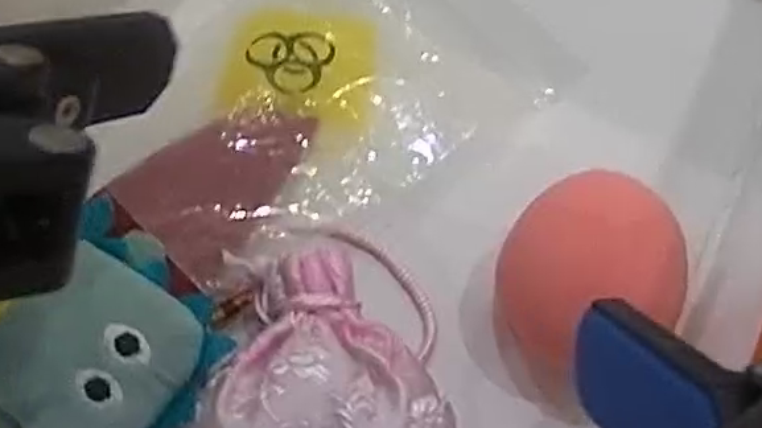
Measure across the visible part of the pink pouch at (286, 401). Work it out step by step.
True size ≈ 5.6 cm
Opposite edges: (195, 421), (428, 372)
Apparent size = √((428 - 195)² + (421 - 372)²) = 238 px
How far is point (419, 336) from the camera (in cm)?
25.8
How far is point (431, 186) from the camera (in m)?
0.29
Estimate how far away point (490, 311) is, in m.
0.26
